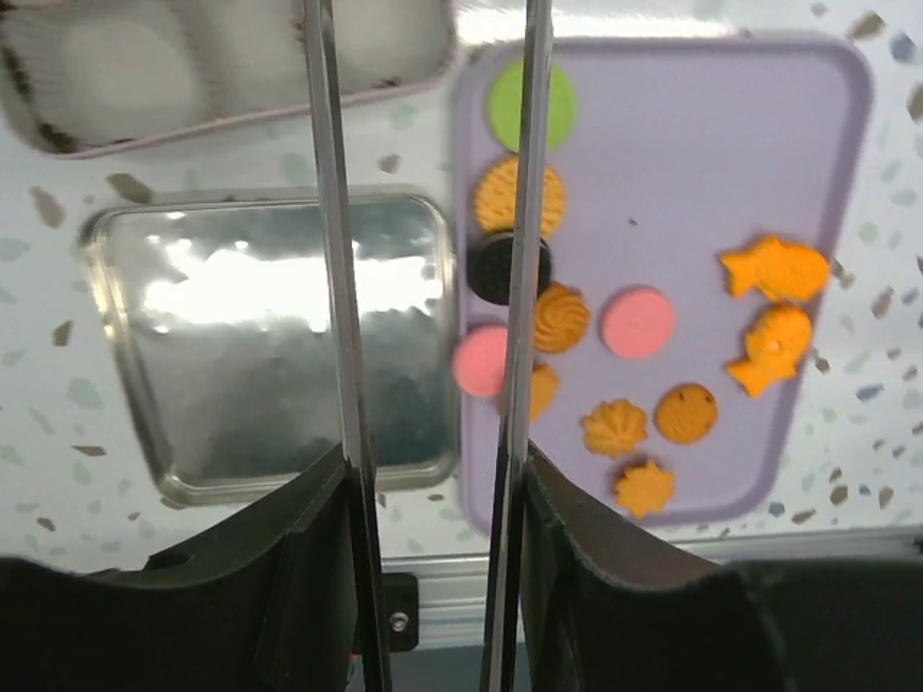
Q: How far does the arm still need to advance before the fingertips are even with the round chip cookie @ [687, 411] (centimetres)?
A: Roughly 13.0cm
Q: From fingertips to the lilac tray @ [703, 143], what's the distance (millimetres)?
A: Roughly 244mm
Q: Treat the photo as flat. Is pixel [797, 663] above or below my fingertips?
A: Below
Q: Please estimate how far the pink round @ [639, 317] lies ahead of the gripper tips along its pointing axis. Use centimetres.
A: Roughly 15.3cm
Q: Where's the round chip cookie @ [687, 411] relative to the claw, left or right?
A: Right
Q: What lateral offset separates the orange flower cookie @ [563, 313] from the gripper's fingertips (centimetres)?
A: Right 6.1cm
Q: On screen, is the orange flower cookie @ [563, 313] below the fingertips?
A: No
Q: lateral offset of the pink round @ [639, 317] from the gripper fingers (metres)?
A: Right 0.108m
